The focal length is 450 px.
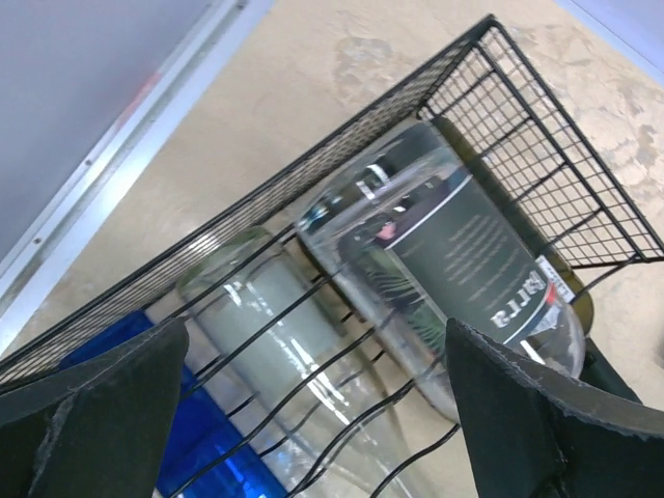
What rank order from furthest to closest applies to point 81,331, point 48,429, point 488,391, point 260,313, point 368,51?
point 368,51
point 260,313
point 81,331
point 488,391
point 48,429

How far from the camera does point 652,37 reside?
18.82 inches

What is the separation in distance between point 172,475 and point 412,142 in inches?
9.72

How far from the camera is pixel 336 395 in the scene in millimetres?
321

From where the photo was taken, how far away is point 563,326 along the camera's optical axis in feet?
0.730

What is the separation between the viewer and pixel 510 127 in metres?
0.445

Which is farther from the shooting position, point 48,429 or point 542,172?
point 542,172

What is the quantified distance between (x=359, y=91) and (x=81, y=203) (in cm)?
26.4

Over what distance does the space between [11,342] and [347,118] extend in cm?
33.1

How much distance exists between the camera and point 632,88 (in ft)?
1.575

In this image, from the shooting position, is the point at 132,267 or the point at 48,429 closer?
the point at 48,429

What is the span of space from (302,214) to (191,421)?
16.2 centimetres

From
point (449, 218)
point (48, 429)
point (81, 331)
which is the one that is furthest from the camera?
point (81, 331)

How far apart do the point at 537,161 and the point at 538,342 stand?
288 mm

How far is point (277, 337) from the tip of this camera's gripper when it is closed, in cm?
17.1

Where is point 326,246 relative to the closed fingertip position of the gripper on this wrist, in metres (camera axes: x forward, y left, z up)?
(0.082, -0.002, 0.027)

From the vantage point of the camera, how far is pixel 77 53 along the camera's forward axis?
318 mm

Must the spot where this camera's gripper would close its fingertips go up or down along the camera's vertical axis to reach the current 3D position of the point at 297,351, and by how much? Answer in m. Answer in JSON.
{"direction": "down", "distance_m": 0.046}

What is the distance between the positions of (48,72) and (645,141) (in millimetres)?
559

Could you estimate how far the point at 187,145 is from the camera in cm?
38.4

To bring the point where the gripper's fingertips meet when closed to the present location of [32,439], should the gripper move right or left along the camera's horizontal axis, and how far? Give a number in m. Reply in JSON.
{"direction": "left", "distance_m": 0.043}

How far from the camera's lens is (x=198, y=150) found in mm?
385

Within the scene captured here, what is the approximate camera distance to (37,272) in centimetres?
36.0

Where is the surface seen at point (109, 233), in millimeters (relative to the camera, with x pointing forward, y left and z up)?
(363, 180, 12)

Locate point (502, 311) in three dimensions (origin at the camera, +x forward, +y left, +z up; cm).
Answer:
(20.7, -8.0, -2.9)

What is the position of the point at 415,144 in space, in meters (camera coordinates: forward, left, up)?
(0.220, -0.041, 0.052)

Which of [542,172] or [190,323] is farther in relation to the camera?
[542,172]
